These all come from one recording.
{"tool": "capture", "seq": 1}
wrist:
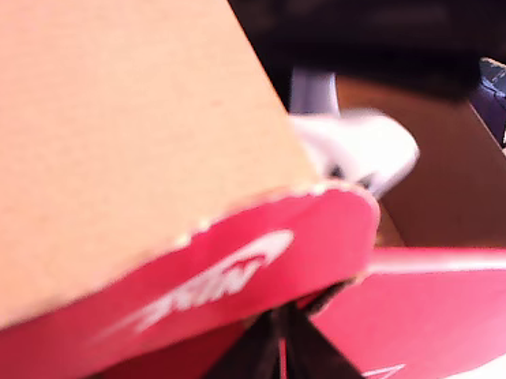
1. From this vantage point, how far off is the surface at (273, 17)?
18.1cm
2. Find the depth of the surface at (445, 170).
33.6cm
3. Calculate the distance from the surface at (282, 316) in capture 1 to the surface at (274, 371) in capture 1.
1.6cm
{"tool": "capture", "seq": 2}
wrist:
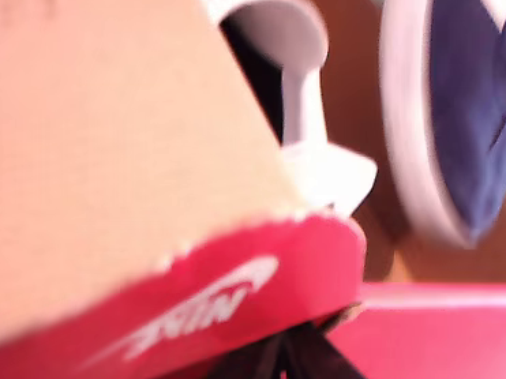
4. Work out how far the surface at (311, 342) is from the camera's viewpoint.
11.1cm
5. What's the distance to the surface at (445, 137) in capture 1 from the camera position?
33.5cm
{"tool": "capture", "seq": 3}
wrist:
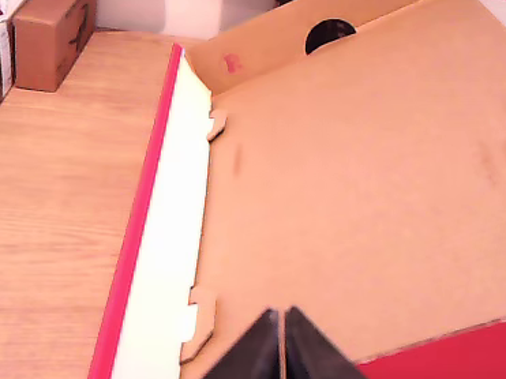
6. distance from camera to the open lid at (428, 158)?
29.7cm
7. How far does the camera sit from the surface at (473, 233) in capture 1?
32.3cm
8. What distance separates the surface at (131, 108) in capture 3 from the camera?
47.3cm
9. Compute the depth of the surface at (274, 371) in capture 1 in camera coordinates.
10.9cm
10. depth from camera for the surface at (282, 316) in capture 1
12.3cm
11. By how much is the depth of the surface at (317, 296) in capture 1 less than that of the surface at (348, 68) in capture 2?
25.8cm
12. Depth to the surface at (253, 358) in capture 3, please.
10.5cm
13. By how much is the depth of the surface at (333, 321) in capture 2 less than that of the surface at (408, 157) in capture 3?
18.1cm
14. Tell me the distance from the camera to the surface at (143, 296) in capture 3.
27.1cm
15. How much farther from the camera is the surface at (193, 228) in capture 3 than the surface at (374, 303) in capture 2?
21.7cm
